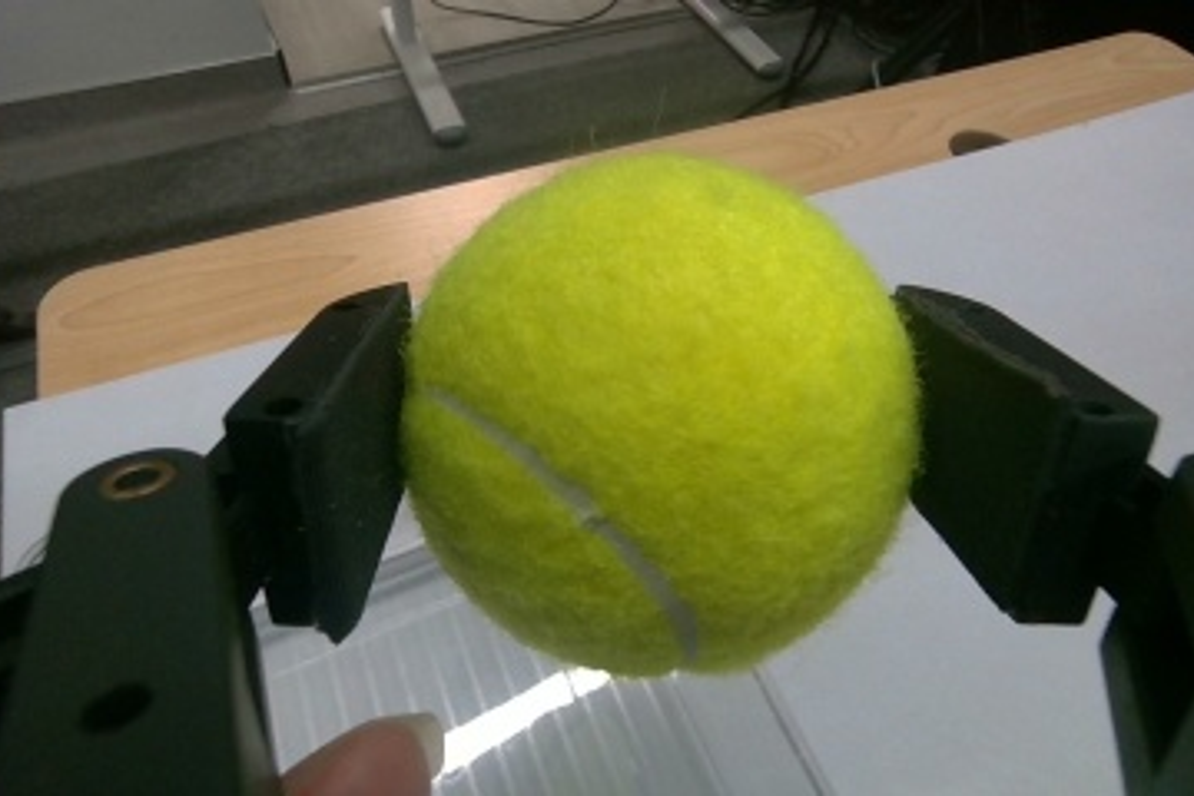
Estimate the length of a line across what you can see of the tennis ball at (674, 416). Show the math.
Real size ≈ 6.7 cm
Edge pixels: (402, 416), (913, 416)
Size in the image = 913 - 402 = 511 px
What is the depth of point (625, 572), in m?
0.083
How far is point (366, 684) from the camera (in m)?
0.234
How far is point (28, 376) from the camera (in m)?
1.090
